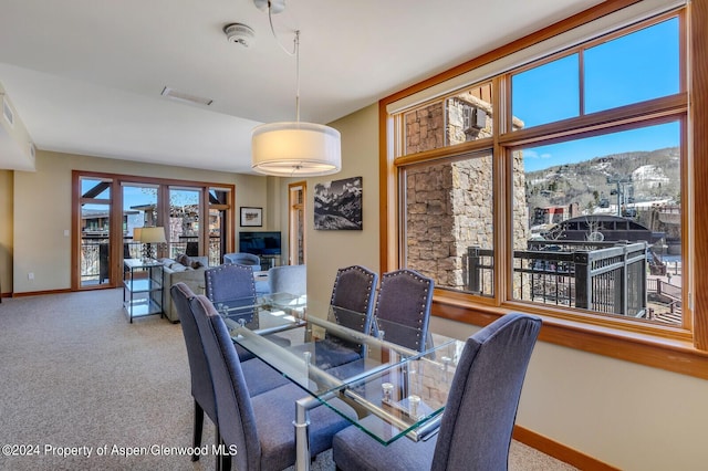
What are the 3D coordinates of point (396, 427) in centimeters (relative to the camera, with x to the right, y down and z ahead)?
(16, 70, 120)

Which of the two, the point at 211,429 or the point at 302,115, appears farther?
the point at 302,115

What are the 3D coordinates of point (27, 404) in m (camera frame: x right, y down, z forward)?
(-2.48, 1.28, 2.50)

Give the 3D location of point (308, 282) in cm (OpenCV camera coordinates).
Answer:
(-57, 59, 411)

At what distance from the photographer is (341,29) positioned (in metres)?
2.07

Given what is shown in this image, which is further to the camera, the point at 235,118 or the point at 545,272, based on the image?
the point at 235,118

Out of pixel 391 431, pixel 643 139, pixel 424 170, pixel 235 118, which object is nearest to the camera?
pixel 391 431

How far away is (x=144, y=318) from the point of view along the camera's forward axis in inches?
189

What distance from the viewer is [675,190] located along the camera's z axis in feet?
5.71

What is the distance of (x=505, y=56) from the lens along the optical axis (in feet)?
7.48

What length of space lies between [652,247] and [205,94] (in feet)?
11.6

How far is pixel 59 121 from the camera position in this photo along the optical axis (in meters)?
4.43

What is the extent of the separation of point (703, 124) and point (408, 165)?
192cm

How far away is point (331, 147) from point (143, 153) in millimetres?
5952

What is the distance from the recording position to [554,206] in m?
2.23

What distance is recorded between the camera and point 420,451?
1260 mm

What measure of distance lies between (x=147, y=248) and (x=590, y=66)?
27.1ft

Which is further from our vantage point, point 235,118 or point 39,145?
point 39,145

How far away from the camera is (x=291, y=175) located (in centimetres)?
229

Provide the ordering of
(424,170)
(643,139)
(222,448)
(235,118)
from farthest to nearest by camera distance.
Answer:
1. (235,118)
2. (424,170)
3. (643,139)
4. (222,448)

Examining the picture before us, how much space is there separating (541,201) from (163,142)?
5618 mm

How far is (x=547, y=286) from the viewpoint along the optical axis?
7.43ft

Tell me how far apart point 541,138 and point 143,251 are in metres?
8.00
